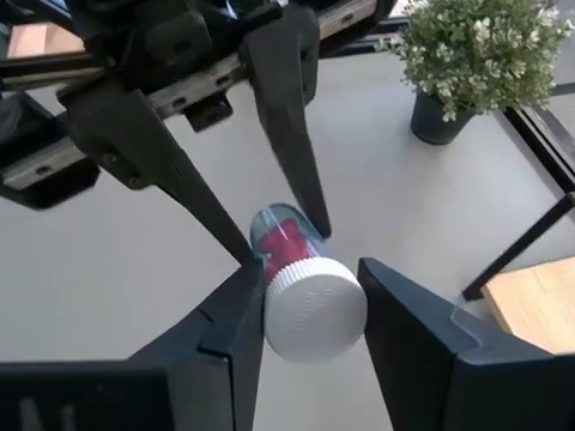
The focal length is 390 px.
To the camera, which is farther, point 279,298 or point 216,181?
point 216,181

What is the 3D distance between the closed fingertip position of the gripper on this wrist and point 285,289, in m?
0.024

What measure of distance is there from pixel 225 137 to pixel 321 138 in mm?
132

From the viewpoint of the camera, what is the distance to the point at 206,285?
16.43 inches

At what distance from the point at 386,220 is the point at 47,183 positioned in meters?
0.380

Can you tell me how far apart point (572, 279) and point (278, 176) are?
13.28 inches

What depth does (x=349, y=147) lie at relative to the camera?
53.6cm

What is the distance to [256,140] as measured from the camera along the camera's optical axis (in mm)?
534

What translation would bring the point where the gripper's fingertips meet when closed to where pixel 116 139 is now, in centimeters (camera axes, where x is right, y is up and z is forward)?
(-6.6, 4.3, 1.8)

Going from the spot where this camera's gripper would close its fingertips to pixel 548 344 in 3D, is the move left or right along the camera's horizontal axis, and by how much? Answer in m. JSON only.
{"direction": "right", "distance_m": 0.226}

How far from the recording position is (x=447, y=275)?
17.17 inches

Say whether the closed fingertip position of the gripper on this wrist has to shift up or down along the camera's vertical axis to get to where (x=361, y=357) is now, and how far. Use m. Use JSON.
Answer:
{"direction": "down", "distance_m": 0.121}

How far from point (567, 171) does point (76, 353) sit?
622 mm

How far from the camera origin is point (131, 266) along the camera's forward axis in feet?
1.393

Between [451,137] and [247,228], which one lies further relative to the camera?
[451,137]

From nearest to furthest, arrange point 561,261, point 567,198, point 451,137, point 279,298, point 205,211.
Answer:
point 279,298 < point 205,211 < point 567,198 < point 561,261 < point 451,137

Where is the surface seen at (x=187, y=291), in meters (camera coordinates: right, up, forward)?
(-0.106, -0.081, 0.412)

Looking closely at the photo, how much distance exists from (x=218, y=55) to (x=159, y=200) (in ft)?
1.150

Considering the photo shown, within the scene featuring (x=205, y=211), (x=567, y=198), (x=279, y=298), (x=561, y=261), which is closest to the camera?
(x=279, y=298)

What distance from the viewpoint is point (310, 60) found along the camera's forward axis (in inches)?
6.04

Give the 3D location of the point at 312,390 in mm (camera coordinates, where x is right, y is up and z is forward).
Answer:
(23, -164, 363)

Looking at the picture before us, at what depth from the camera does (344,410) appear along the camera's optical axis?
355 millimetres

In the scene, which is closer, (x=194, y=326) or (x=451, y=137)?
(x=194, y=326)

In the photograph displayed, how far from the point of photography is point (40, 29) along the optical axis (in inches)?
25.80

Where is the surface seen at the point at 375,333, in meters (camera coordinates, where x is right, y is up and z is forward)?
(0.021, -0.028, 0.094)

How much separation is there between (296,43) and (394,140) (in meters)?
0.443

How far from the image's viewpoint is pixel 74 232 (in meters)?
0.444
